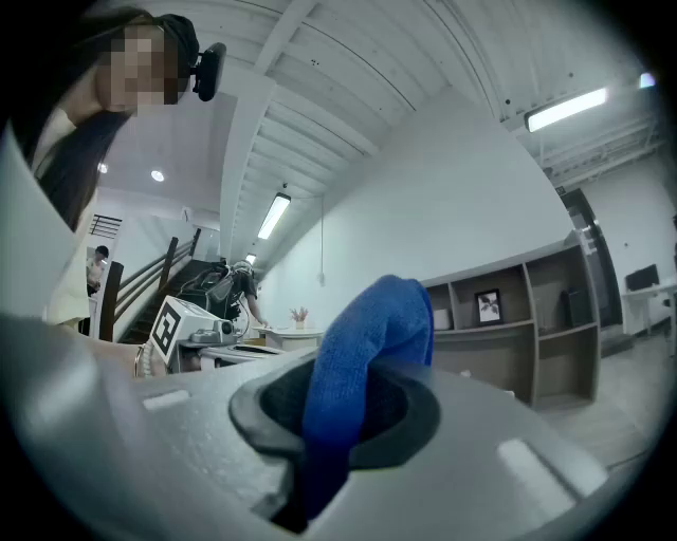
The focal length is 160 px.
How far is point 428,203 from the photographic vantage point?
0.91m

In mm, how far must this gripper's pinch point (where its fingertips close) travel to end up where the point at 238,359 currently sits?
111

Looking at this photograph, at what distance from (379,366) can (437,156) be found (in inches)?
53.10

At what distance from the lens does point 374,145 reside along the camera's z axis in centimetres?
135.5

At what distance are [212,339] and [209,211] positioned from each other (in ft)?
16.53

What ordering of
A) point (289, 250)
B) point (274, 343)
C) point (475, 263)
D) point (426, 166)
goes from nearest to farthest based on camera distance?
1. point (475, 263)
2. point (426, 166)
3. point (274, 343)
4. point (289, 250)

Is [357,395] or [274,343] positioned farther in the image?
[274,343]

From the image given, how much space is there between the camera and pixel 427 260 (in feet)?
2.88

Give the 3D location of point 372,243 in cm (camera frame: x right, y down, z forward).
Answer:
(26.6, -22.1, 126.4)

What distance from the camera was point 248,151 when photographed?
4.187 feet

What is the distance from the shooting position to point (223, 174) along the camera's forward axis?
4.791 feet

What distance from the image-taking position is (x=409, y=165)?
1.07 m

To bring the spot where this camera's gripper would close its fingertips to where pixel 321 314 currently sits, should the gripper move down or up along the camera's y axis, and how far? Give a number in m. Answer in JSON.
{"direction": "down", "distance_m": 0.416}

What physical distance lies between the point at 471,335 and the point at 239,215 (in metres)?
3.30

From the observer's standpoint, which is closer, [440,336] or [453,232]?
[440,336]

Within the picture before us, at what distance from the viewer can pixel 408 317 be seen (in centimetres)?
9.8

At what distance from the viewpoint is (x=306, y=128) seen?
1.33 m

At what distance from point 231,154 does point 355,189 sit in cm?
139.2

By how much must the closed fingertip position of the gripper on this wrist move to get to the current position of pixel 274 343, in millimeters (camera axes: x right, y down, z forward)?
(-585, 611, 1202)

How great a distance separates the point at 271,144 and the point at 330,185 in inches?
37.05

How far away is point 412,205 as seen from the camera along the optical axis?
1.02 meters

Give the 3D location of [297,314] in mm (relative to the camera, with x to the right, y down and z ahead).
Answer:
(-483, 501, 1756)

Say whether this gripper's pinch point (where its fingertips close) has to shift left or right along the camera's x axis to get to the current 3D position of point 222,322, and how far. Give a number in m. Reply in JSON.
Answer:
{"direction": "left", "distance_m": 0.156}

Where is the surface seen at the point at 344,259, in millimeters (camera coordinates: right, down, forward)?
(41, -109, 1527)

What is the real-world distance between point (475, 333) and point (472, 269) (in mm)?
297

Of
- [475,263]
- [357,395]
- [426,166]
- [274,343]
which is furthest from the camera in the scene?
[274,343]
